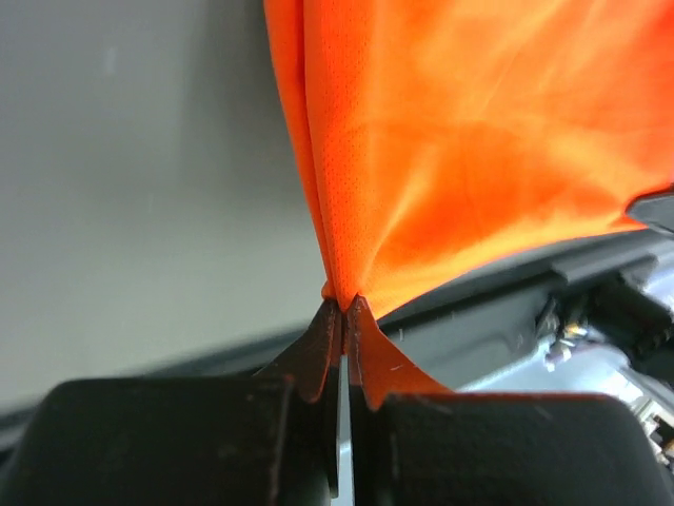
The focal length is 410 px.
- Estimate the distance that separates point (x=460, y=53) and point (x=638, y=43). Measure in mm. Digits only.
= 121
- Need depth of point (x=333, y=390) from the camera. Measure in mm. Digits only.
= 73
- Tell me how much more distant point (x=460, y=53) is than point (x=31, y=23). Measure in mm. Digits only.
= 63
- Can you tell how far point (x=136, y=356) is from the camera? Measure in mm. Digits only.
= 202
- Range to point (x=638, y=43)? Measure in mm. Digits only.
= 223
